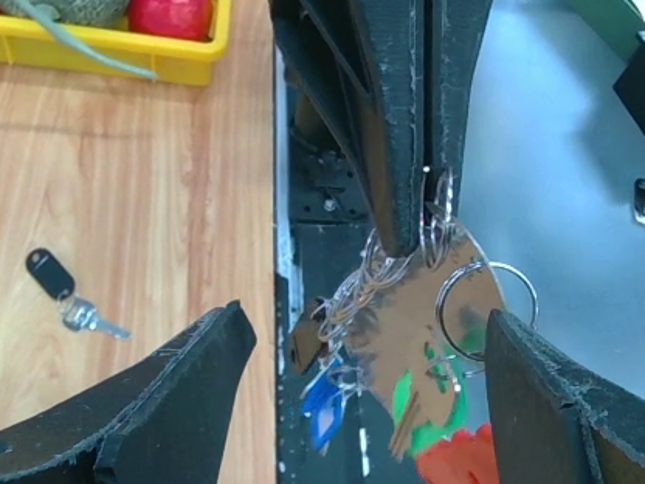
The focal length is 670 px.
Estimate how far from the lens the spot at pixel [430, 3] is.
143 millimetres
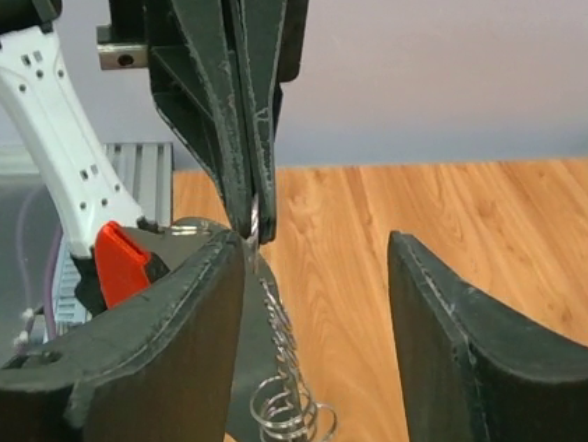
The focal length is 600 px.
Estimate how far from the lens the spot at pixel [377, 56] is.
815 millimetres
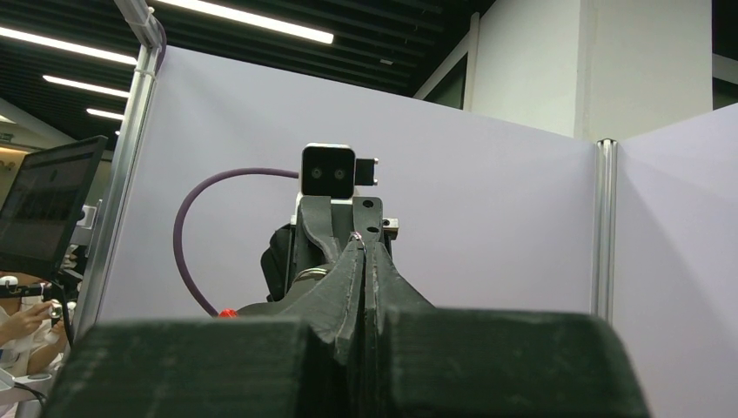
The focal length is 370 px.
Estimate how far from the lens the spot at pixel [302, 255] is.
244 millimetres
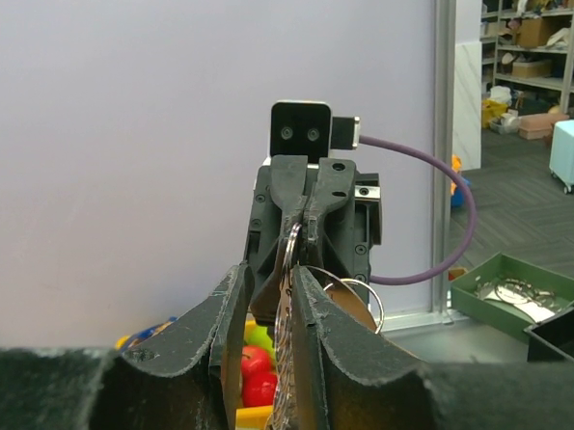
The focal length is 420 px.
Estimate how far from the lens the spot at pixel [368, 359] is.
76 millimetres
